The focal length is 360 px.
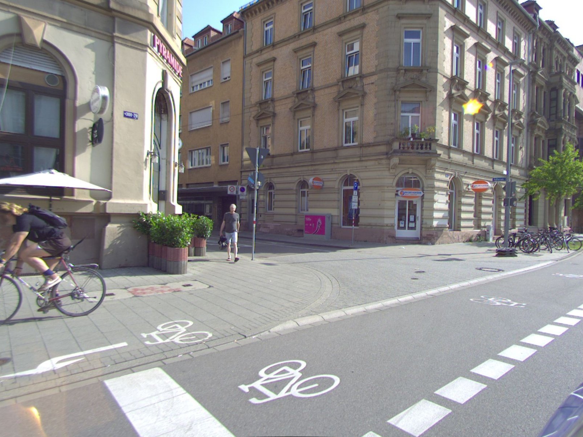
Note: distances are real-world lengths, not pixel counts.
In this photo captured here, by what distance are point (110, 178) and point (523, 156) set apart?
28.7 m

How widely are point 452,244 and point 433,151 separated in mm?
4730

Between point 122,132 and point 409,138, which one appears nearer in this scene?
point 122,132

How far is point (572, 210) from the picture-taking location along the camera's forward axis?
3521cm

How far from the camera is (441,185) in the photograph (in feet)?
64.0

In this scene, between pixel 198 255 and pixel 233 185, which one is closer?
pixel 198 255

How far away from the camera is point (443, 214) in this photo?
19.8 metres

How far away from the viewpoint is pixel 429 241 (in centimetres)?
1906

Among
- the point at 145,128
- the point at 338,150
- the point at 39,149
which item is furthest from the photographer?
the point at 338,150

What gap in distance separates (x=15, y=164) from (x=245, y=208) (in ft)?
62.3

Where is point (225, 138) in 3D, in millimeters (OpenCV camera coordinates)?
(-5202, -6052, 28344)

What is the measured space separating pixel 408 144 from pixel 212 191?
634 inches

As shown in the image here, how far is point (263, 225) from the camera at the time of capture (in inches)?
997

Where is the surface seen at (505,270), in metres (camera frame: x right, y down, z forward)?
(6.14, 1.44, 10.40)

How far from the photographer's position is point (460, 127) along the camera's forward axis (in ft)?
69.4

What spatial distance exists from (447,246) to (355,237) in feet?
15.8

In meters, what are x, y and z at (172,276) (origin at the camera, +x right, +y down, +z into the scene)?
(-2.70, 1.27, 8.22)

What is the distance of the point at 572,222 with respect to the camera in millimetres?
35260

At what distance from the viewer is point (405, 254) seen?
14559 millimetres

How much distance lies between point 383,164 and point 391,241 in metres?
3.96

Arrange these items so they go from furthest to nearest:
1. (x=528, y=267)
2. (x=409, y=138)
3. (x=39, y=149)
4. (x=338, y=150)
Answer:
1. (x=338, y=150)
2. (x=409, y=138)
3. (x=528, y=267)
4. (x=39, y=149)

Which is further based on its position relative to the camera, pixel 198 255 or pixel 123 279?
pixel 198 255

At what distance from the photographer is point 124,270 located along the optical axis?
8697 millimetres
